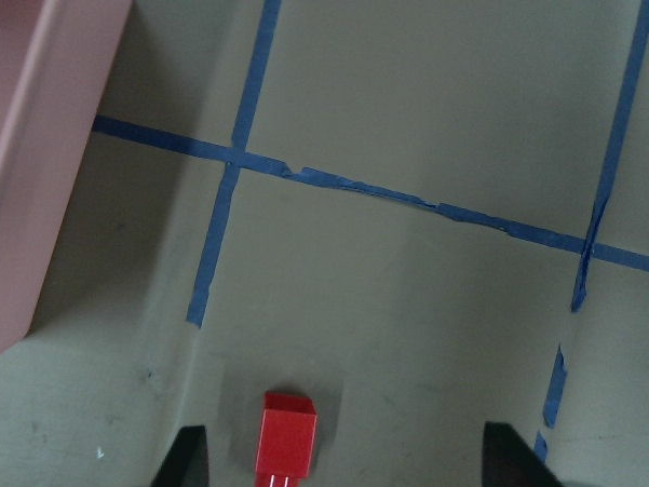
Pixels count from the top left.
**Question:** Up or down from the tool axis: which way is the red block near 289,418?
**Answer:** down

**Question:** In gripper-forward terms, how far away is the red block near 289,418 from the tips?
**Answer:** 0.125 m

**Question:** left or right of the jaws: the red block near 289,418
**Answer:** left

